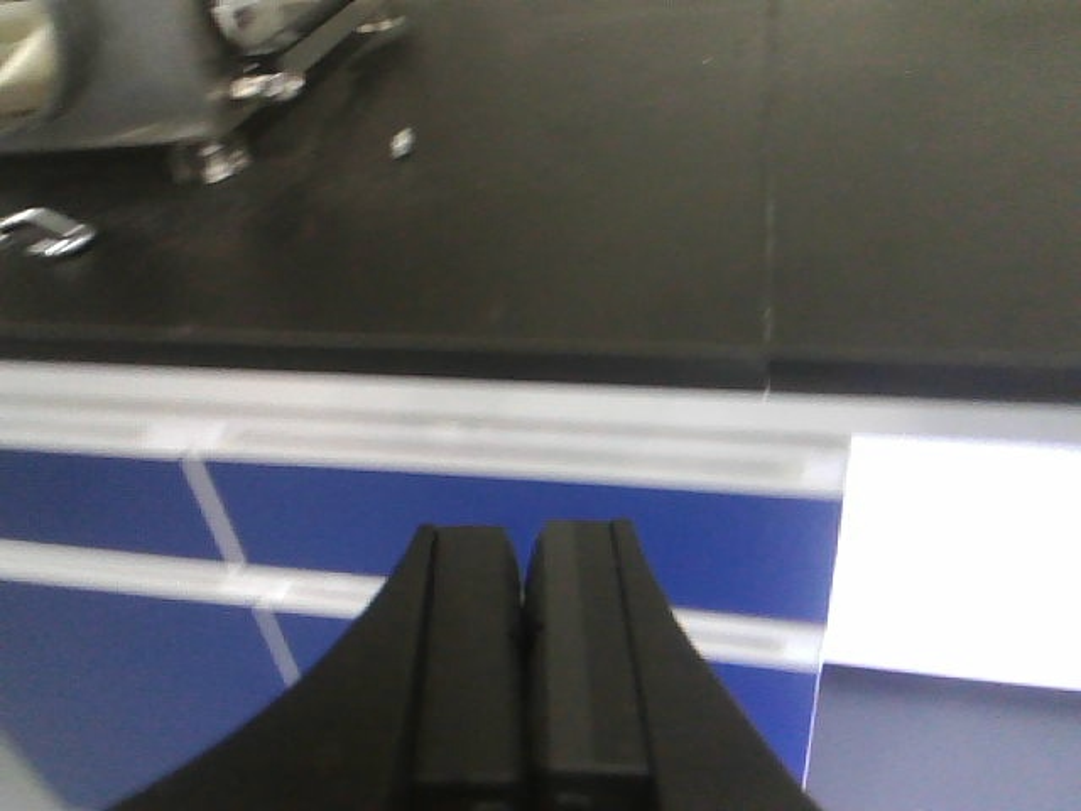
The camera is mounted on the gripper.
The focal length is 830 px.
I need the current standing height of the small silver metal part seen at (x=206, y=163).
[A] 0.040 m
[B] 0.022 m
B
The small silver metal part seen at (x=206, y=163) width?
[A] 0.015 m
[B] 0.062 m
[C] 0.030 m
C
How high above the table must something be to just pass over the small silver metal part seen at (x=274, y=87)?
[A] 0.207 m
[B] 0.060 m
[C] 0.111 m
B
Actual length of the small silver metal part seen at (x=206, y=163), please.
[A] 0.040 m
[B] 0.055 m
B
